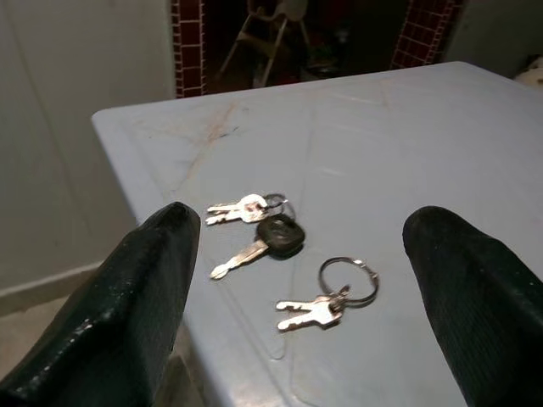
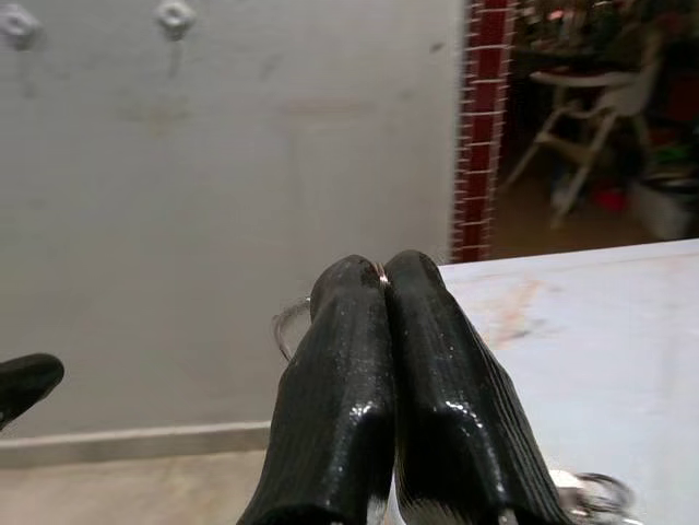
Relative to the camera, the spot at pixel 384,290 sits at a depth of 8.5 cm.
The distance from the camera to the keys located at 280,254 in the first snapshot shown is 24.9 cm.
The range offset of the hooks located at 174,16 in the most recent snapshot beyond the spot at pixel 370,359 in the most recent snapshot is 70.0 cm.
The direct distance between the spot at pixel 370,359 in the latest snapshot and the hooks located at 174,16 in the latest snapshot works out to 87.7 cm.
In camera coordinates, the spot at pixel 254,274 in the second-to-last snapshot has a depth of 23.7 cm.
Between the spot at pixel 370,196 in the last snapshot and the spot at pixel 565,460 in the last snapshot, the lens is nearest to the spot at pixel 565,460 in the last snapshot.
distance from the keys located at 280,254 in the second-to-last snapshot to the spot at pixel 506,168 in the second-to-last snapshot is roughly 31.8 cm
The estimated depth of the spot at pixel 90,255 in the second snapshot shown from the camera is 87.6 cm.
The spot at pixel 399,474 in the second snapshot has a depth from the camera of 6.7 cm.
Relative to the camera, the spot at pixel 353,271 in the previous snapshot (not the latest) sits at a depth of 24.7 cm.
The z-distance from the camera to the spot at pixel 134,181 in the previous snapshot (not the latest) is 30.6 cm.
